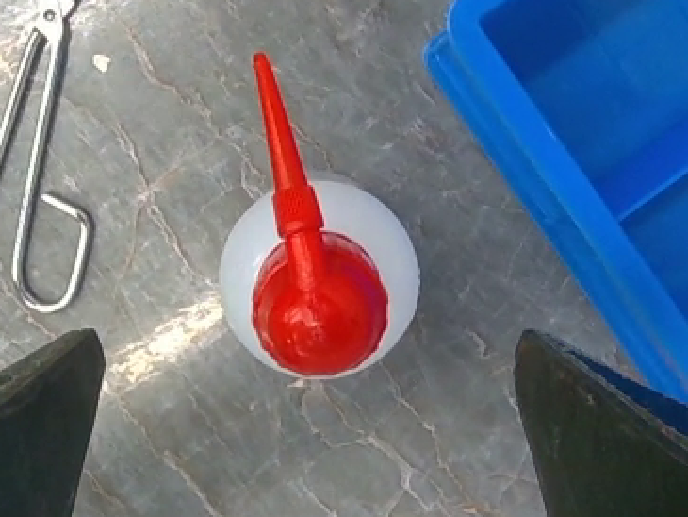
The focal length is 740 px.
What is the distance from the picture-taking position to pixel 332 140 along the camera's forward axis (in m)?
0.304

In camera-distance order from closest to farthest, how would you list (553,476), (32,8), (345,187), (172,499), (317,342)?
(553,476) < (317,342) < (345,187) < (32,8) < (172,499)

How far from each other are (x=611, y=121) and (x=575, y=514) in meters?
0.218

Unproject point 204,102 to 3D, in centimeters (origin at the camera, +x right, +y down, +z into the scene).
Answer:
(-5.7, -6.4, 29.9)

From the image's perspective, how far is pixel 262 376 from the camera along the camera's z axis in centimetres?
31.8

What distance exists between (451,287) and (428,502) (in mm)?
98

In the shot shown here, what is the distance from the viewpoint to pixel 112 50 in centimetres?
29.5

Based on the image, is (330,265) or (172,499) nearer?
(330,265)

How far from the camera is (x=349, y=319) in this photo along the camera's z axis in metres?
0.166

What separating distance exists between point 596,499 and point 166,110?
24.0 centimetres

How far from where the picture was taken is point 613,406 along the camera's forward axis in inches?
4.07

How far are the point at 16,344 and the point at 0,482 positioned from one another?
230mm

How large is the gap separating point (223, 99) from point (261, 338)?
0.505ft

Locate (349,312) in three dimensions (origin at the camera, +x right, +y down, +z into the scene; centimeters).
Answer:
(0.1, 1.2, 16.6)

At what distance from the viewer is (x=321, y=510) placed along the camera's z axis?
32.8cm

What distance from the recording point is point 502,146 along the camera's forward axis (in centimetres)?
28.8

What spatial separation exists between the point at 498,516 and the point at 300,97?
203mm

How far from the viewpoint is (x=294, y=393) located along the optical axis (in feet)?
1.049

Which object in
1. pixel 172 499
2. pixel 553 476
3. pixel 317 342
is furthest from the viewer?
pixel 172 499

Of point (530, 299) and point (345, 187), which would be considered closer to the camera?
point (345, 187)

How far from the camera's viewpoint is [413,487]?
1.077 feet

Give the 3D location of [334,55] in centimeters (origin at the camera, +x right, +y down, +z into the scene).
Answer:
(-0.4, -8.2, 29.9)

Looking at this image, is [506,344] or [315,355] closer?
[315,355]
